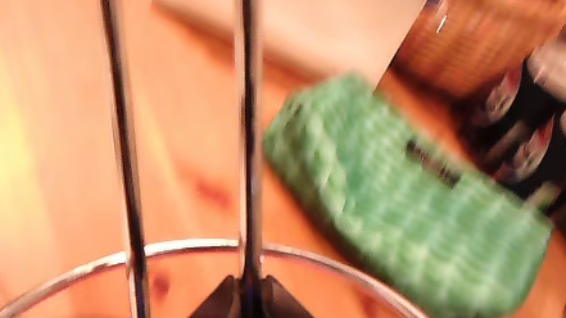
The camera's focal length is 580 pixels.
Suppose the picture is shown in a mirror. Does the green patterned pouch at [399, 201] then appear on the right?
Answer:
No
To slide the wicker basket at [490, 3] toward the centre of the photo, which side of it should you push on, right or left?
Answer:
Right
